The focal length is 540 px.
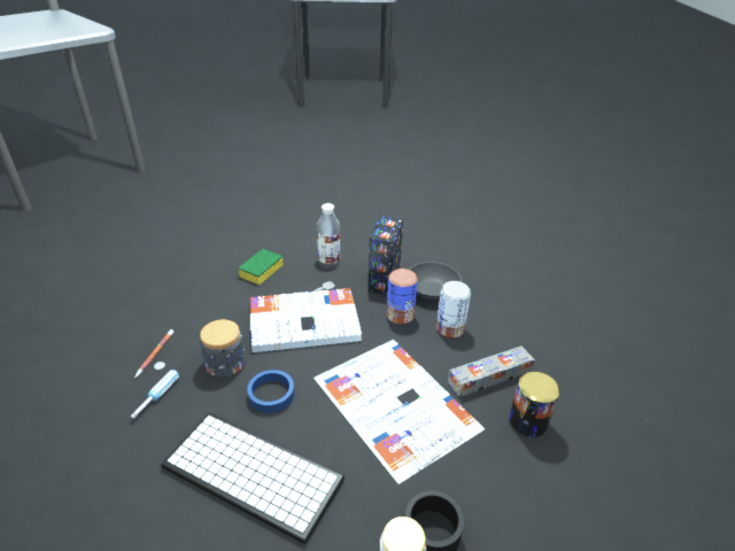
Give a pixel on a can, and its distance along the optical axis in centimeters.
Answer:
(533, 404), 97.7 centimeters

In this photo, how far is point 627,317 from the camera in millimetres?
1320

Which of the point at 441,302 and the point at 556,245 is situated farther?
the point at 556,245

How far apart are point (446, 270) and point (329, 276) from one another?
30.9 cm

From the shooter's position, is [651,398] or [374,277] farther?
[374,277]

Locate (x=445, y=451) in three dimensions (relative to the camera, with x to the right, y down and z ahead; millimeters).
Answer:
(145, 329, 1003)

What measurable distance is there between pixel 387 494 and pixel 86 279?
3.163 feet

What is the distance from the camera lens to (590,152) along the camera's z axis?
2.10 meters

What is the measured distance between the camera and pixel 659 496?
0.94 m

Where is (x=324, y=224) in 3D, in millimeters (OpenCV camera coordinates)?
(-111, -131, 1381)

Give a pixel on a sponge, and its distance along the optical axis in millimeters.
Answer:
(261, 266), 1401 millimeters

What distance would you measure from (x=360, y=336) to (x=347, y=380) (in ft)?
0.41

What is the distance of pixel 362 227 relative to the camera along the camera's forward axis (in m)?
1.62

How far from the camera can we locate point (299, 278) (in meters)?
1.42

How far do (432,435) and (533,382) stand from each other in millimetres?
215

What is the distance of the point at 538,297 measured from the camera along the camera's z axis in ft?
4.51

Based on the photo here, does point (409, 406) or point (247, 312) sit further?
point (247, 312)

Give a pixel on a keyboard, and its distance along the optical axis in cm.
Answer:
[255,475], 93.7 cm

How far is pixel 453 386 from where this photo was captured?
112.0 centimetres

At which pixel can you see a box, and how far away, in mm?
[489, 371], 1115 mm

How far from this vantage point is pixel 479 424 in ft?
3.46
